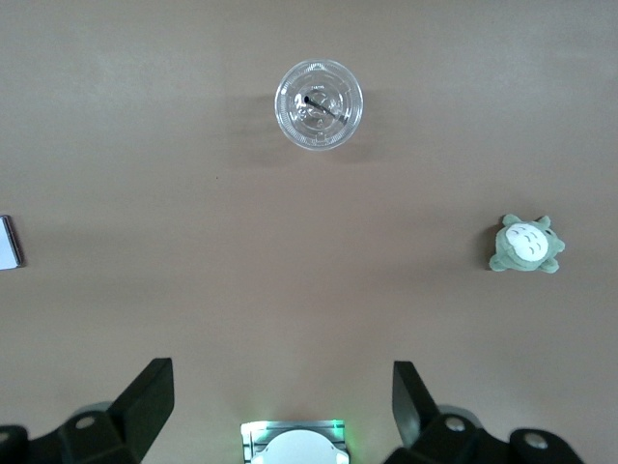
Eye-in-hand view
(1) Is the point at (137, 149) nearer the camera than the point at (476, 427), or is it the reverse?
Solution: the point at (476, 427)
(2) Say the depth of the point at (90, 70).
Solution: 0.535 m, roughly.
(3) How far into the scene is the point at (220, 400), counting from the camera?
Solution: The depth is 0.693 m.
